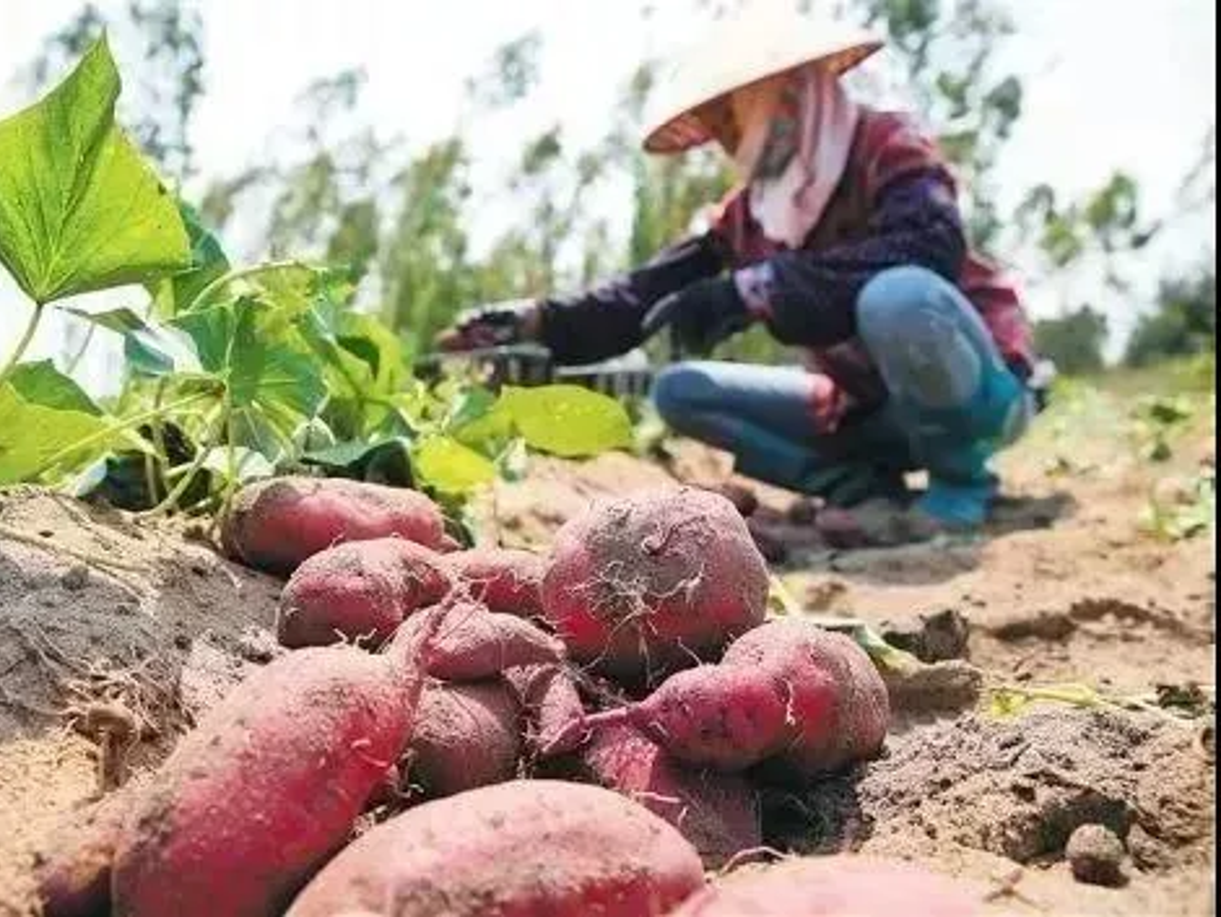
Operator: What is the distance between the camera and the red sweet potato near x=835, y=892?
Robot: 95.4 centimetres.
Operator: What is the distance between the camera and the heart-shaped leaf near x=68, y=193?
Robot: 112.6 centimetres.
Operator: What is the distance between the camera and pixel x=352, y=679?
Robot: 102.1 centimetres.
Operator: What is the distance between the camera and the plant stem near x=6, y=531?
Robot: 115.3 centimetres.
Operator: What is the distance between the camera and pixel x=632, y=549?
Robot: 109.8 centimetres.
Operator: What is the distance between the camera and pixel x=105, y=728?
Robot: 105.2 centimetres.
